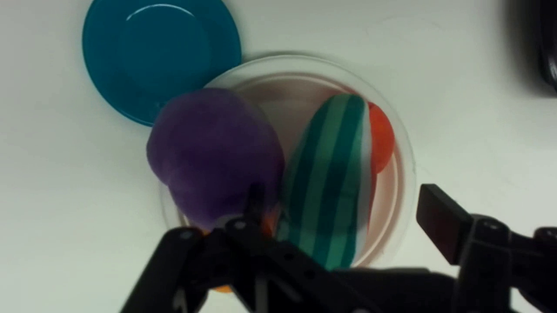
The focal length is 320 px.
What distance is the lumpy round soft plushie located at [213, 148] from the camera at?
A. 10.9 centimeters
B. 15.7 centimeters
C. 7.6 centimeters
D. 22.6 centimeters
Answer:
B.
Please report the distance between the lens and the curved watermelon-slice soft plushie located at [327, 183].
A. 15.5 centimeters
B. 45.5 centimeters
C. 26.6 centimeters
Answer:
A.
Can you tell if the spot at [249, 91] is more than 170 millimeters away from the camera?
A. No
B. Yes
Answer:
B.
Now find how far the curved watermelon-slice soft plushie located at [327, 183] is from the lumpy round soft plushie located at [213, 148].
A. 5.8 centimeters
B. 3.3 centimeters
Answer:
A.
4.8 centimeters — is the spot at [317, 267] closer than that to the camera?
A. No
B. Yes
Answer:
A.
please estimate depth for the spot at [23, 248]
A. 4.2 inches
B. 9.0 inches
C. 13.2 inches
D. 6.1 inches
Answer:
B.
